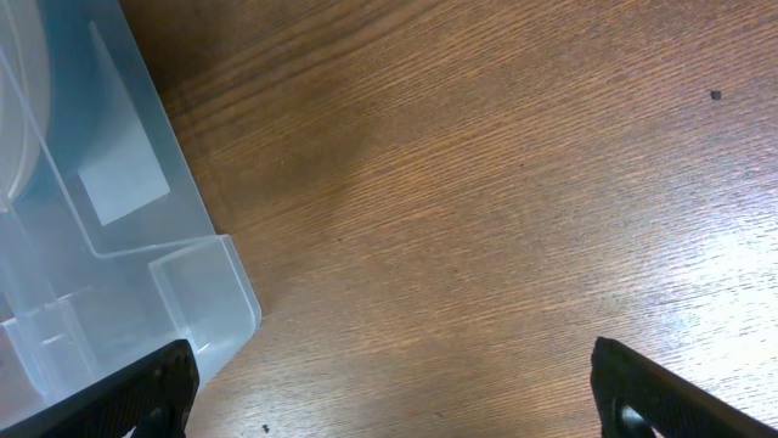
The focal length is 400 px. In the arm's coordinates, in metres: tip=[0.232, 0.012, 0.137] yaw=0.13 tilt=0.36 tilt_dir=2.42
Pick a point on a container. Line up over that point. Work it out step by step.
Container: at (101, 208)
Going straight down, the gripper lands at: (446, 238)
Error right in the picture ≈ -0.256 m
Error up in the picture ≈ 0.008 m
Picture right, in the arm's axes = (cos(yaw), sin(yaw)) = (cos(0.13), sin(0.13)) = (0.992, 0.130)
Picture up, in the arm's axes = (-sin(yaw), cos(yaw)) = (-0.130, 0.992)
Move = error right × picture right + error up × picture up = -0.256 × (0.992, 0.130) + 0.008 × (-0.130, 0.992) = (-0.255, -0.025) m
Goal = tip + move = (0.232, 0.012) + (-0.255, -0.025) = (-0.023, -0.013) m
Distance to move = √((-0.255)² + (-0.025)²) = 0.256 m
Lined up to begin with (within 0.02 m)? 0.256 ≥ 0.02, so no
